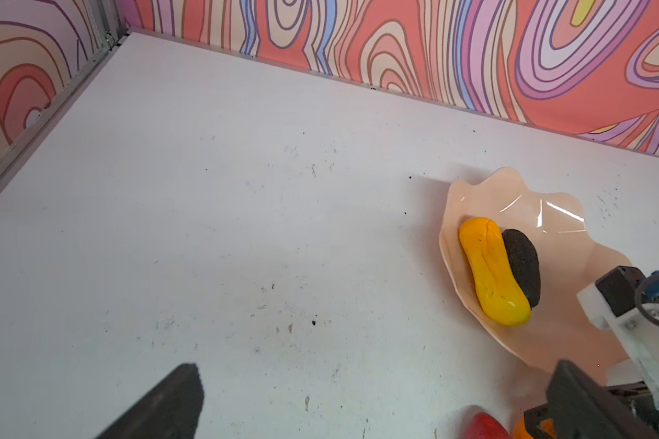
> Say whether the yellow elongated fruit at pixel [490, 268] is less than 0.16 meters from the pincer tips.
no
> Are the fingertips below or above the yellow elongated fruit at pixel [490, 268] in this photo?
below
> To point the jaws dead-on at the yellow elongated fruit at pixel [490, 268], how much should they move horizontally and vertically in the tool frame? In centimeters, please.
right by 13.7 centimeters; down by 16.1 centimeters
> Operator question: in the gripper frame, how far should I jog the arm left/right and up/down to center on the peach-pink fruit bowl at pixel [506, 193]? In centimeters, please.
right by 19.2 centimeters; down by 13.5 centimeters
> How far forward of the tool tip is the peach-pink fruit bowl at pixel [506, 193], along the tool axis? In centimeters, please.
approx. 36.0 centimeters
